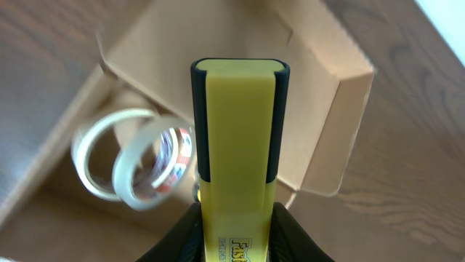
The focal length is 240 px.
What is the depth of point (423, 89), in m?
0.434
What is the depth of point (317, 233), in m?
0.390
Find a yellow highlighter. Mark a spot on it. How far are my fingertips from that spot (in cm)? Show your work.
Where the fingertips would meet: pixel (231, 214), depth ≈ 9.5 cm
Yellow highlighter: pixel (240, 86), depth ≈ 6.0 cm
Forward = object depth − fingertip depth = 6.0 − 9.5 = -3.5 cm
Right of the fingertips ≈ 0.3 cm
Down from the fingertips ≈ -4.5 cm
Total distance = √(forward² + right² + down²) = √((-3.5)² + 0.3² + (-4.5)²) = 5.7 cm
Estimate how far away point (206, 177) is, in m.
0.074
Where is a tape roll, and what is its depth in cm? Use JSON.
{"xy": [129, 155], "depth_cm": 20.1}
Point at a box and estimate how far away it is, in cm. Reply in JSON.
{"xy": [260, 33], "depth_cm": 21.1}
